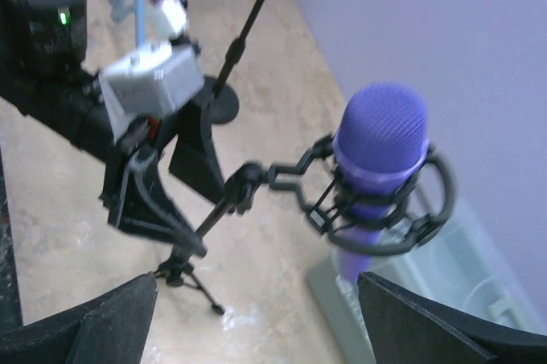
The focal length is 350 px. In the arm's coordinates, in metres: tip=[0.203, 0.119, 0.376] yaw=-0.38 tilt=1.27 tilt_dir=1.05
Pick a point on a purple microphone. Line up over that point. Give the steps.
Purple microphone: pixel (380, 144)
Where the gripper would land: (137, 353)
Error right in the picture: about 0.053 m
Error up in the picture: about 0.065 m
Picture right, in the arm's axes = (cos(yaw), sin(yaw)) = (cos(-0.38), sin(-0.38)) = (0.929, -0.371)
Picture up, in the arm's axes = (-sin(yaw), cos(yaw)) = (0.371, 0.929)
Move = error right * picture right + error up * picture up = 0.053 * (0.929, -0.371) + 0.065 * (0.371, 0.929) = (0.073, 0.041) m
Target = tip + move = (0.203, 0.119) + (0.073, 0.041) = (0.276, 0.160) m
Length of the move = sqrt(0.073^2 + 0.041^2) = 0.084 m
Lined up to begin with (within 0.02 m)? 0.084 >= 0.02, so no
